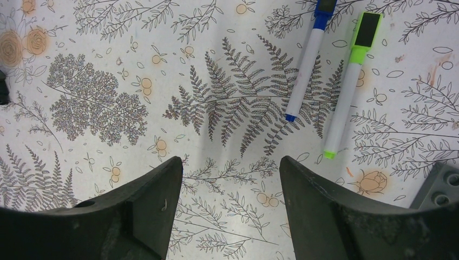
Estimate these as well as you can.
Without any mirroring error, which side of the gripper does the blue-ended pen at pixel (316, 34) show up on in the camera image, right or left? Right
Would it be wrong to say the gripper is to the right of the green-ended pen at pixel (370, 19) in the wrist camera image? Yes
